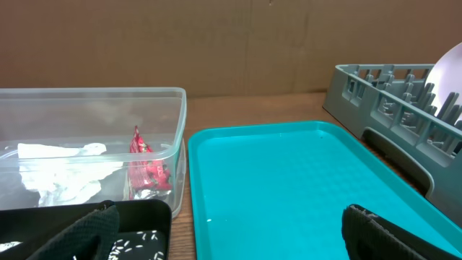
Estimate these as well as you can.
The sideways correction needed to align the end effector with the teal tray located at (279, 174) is 7 centimeters to the right.
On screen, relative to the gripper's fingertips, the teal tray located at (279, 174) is higher.
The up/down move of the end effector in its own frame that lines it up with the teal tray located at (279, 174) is 15 centimeters down.
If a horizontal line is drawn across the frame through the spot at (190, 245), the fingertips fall above it.
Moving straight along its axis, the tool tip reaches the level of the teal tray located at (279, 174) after 22 centimeters.
